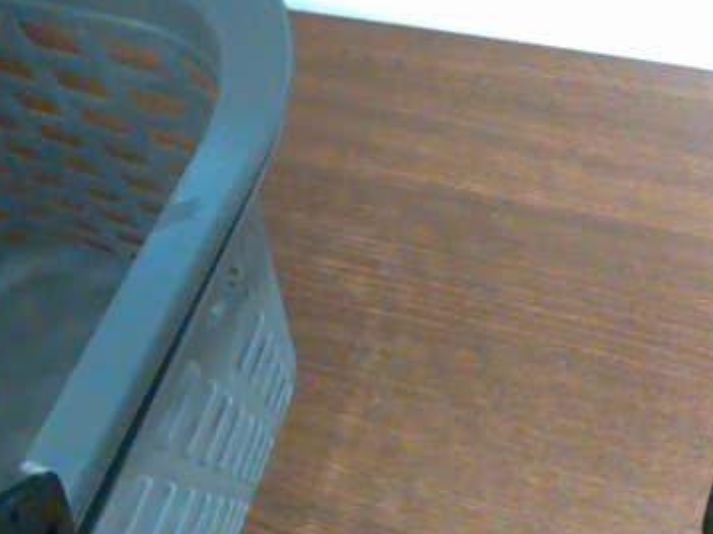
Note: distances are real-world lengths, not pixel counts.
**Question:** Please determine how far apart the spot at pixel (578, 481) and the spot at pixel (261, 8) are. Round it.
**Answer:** around 32 cm

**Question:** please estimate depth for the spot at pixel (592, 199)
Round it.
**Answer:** around 46 cm

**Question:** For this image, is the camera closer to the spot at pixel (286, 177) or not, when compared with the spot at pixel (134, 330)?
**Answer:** nope

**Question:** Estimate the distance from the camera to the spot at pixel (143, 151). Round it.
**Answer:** around 30 cm

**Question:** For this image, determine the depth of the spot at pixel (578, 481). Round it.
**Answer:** around 38 cm

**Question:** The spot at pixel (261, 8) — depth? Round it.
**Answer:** around 18 cm

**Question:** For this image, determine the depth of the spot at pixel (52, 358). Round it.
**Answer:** around 43 cm

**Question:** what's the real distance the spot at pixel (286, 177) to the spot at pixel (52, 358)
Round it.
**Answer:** around 21 cm

